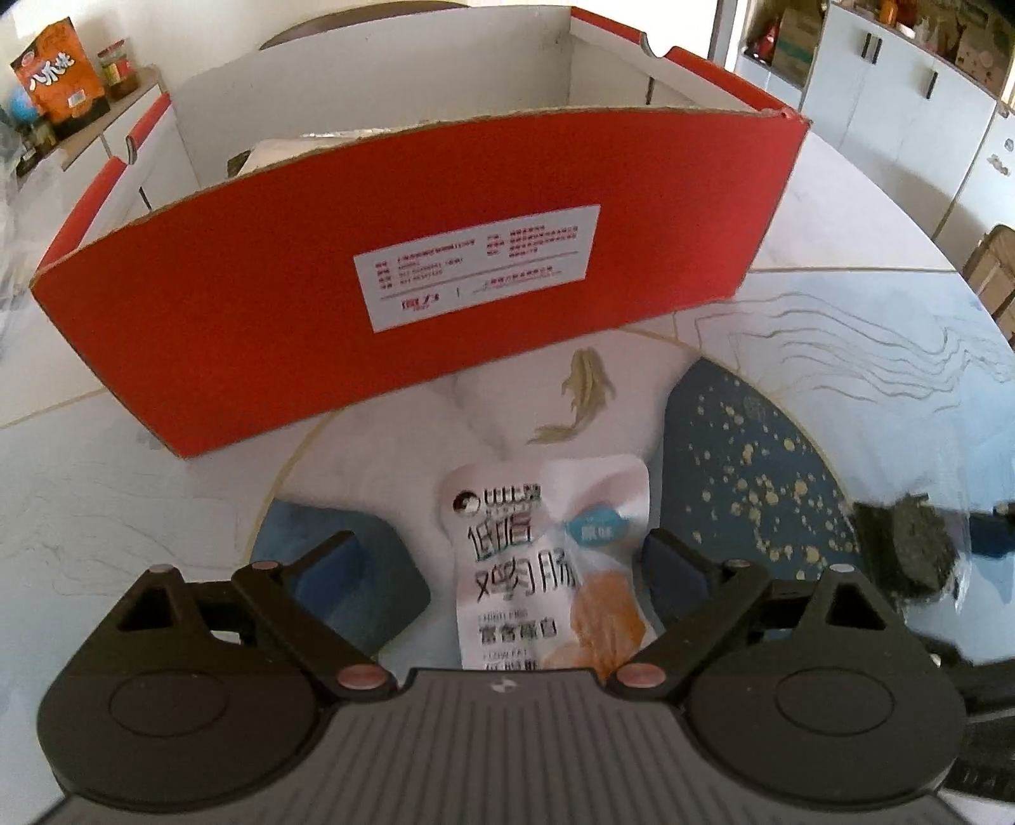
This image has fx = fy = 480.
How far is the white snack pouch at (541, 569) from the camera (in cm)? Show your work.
Physical size ≈ 5.8 cm
Opposite edges: (455, 572), (630, 566)
Apparent size = √((630 - 455)² + (572 - 566)²) = 175 px
Depth = focal length · physical size / apparent size = 480 · 5.8 / 175 = 15.9 cm
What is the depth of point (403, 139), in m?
0.10
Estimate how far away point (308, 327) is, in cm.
14.3
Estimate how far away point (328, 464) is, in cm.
17.5
